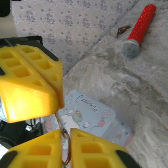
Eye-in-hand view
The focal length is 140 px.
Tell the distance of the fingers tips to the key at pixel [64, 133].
8 millimeters
